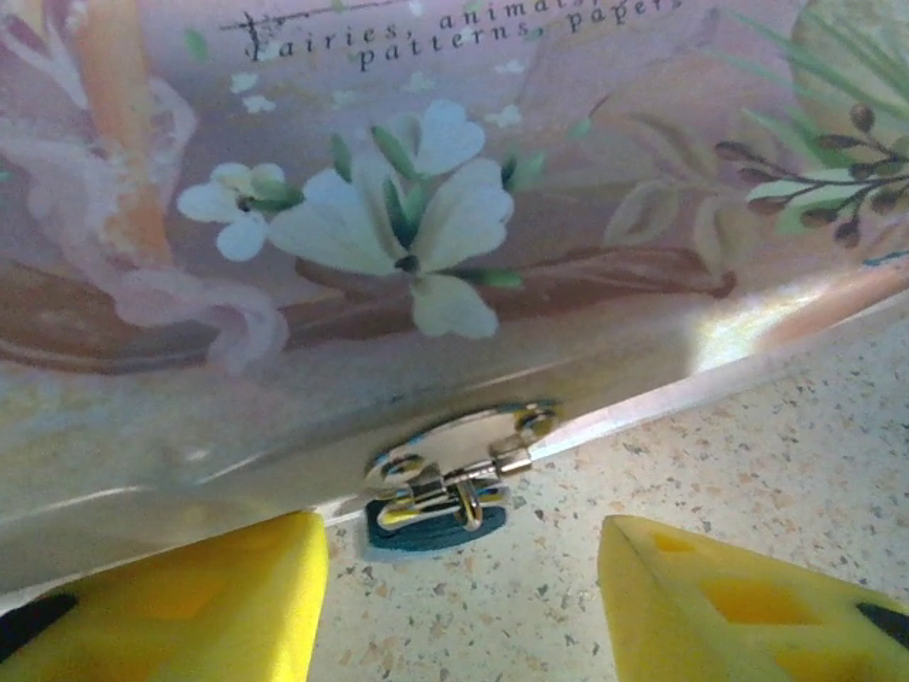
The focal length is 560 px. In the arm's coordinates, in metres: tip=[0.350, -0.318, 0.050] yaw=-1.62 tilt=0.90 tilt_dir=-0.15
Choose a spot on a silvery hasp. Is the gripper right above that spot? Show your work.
Silvery hasp: pixel (455, 458)
Spot straight below the gripper: (444, 555)
Gap right in the image ≈ -0.004 m
Gap up in the image ≈ 0.008 m
Image right, in the arm's axes = (cos(yaw), sin(yaw)) = (cos(-1.62), sin(-1.62)) = (-0.049, -0.999)
Image up, in the arm's axes = (-sin(yaw), cos(yaw)) = (0.999, -0.049)
Move = gap right * image right + gap up * image up = -0.004 * (-0.049, -0.999) + 0.008 * (0.999, -0.049) = (0.008, 0.004) m
New position = tip + move = (0.350, -0.318) + (0.008, 0.004) = (0.358, -0.314) m
Distance to move = sqrt(0.008^2 + 0.004^2) = 0.009 m
Lined up (within 0.02 m)? 0.009 < 0.02, so yes
